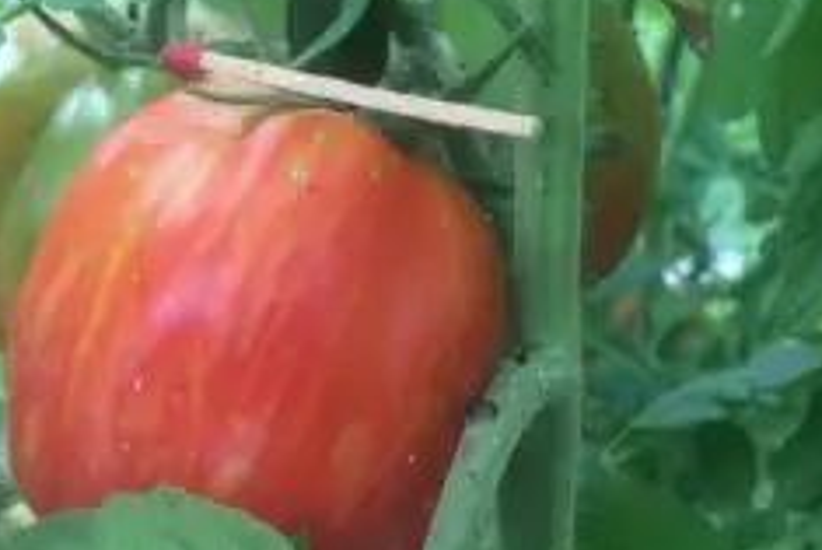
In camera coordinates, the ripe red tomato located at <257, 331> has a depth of thirty-nine centimetres.
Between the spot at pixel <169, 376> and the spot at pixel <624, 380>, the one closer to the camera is the spot at pixel <169, 376>.
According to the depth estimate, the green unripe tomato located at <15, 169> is forty-six centimetres from the camera.
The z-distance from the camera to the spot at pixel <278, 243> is thirty-nine centimetres.
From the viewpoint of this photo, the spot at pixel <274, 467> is thirty-nine centimetres away.
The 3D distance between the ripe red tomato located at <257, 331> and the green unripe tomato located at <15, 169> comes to nine centimetres.
